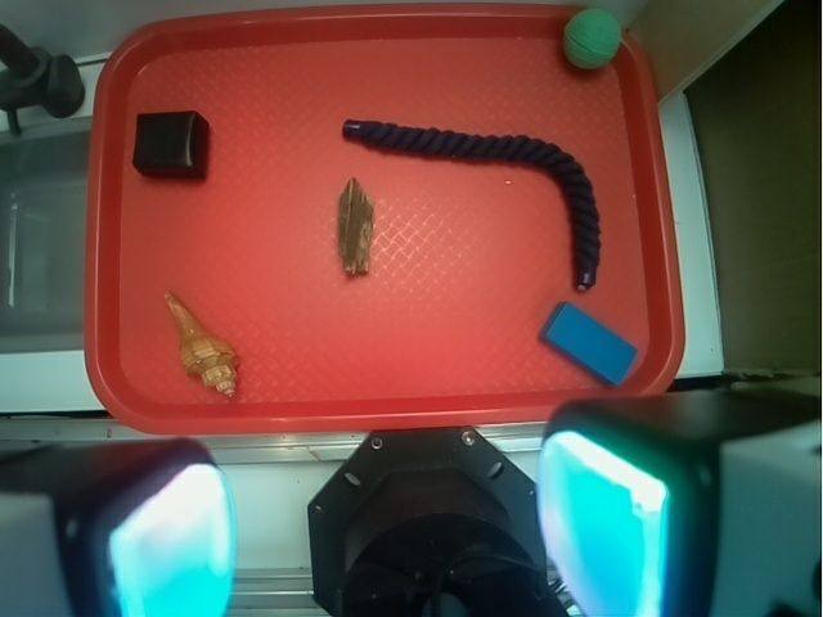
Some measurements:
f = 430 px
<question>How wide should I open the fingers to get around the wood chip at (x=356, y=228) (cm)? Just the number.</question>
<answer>2.4</answer>
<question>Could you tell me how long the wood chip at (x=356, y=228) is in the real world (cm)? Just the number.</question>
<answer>6.4</answer>
